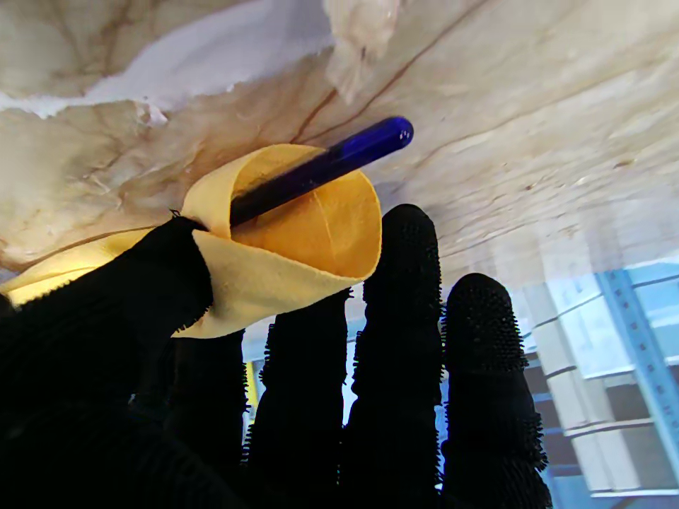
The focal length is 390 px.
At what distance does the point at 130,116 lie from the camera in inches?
2.53

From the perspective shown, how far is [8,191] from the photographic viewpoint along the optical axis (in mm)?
78

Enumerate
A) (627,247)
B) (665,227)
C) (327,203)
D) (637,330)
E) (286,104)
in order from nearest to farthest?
(286,104)
(327,203)
(665,227)
(627,247)
(637,330)

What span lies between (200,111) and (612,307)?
1.250ft

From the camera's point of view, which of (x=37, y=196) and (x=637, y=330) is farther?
(x=637, y=330)

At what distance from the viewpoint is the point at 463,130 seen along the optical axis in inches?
3.53

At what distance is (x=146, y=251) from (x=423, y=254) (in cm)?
7.2

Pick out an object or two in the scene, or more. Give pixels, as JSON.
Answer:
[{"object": "yellow cloth", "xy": [288, 247]}]

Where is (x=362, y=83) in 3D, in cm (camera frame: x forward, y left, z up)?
(6.8, -0.4, 2.9)

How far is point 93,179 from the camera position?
81 millimetres

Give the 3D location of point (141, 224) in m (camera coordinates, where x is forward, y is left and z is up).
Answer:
(0.107, 0.057, 0.009)

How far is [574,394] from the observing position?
340mm

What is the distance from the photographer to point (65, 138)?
66 millimetres

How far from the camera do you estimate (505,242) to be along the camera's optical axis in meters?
0.198

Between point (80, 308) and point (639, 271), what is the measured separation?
1.321 feet

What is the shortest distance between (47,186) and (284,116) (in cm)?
5.6

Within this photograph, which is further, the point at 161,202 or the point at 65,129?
the point at 161,202

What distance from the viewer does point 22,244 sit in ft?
0.344
